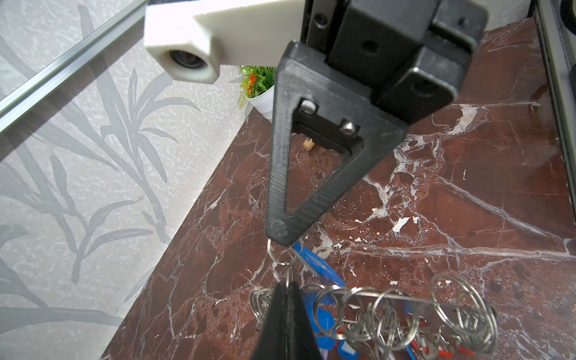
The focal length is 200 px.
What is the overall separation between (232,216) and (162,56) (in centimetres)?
41.2

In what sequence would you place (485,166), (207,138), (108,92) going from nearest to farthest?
(485,166)
(108,92)
(207,138)

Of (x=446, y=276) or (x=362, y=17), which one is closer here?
(x=362, y=17)

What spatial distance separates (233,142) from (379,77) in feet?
2.173

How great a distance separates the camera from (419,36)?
2.59 inches

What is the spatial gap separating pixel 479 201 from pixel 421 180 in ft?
0.225

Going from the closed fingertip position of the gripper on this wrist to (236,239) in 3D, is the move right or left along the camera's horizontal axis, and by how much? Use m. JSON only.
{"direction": "left", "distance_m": 0.109}

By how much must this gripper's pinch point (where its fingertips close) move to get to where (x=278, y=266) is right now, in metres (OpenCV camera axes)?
(-0.013, 0.090, 0.256)

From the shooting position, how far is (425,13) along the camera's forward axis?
66 mm

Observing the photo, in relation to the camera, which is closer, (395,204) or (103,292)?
(395,204)

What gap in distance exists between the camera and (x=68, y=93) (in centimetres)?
44.3

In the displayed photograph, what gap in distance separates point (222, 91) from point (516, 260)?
788 millimetres

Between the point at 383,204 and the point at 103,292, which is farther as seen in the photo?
the point at 103,292

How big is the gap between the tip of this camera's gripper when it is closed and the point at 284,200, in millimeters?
42

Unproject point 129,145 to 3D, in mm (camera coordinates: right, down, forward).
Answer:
(-411, -82, 527)

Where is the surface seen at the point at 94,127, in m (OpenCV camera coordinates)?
(-0.454, -0.113, 0.477)

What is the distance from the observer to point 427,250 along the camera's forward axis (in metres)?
0.252

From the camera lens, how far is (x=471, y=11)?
66mm

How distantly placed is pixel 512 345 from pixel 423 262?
87mm

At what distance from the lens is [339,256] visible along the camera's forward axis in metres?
0.303

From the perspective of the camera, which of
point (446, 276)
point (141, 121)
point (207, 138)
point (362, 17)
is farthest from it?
point (207, 138)

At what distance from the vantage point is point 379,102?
8.9 cm

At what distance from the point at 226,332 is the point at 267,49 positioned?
1.269 ft

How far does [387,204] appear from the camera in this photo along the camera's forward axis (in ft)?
1.013

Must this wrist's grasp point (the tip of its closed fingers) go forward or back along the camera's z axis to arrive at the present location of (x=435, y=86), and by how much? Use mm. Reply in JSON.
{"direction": "back", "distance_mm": 25}

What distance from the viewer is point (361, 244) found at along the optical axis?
11.70 inches

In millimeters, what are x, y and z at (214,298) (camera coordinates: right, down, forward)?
(-137, 212, 384)
